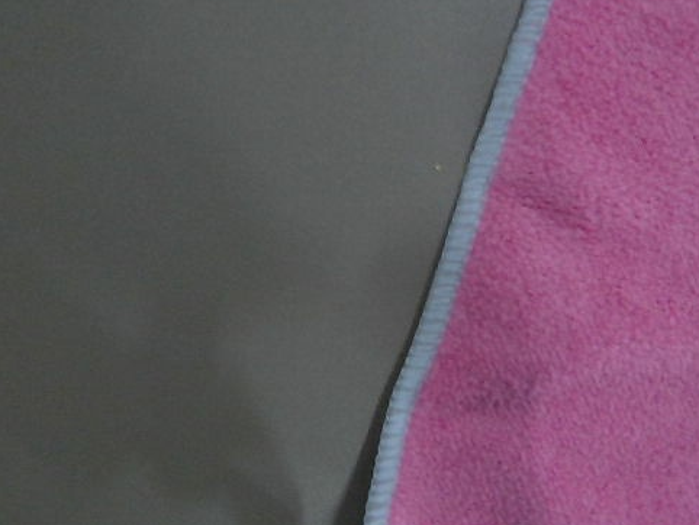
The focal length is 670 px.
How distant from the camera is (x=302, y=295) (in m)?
0.160

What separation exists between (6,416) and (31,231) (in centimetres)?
4.1

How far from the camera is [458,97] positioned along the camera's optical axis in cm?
16.0

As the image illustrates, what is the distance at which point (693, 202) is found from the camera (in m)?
0.169

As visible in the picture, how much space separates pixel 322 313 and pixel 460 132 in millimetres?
55

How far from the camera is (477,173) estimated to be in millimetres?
162

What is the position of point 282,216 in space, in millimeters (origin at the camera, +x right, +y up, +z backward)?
(-16, 11, -157)

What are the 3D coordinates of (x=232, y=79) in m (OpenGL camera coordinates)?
(-0.026, 0.042, -0.153)

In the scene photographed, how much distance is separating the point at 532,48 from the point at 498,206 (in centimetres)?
4.0

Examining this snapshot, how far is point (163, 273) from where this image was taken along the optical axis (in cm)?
15.5

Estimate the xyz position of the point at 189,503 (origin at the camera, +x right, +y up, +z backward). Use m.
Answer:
(-0.037, -0.056, -0.161)

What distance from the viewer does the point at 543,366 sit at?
166 mm

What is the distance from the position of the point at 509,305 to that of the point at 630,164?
1.87 inches

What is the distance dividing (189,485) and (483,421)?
0.235ft

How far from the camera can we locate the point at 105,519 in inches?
6.27

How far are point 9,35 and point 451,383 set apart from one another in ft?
0.414

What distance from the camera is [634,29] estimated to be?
163 mm

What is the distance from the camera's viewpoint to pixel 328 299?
161mm
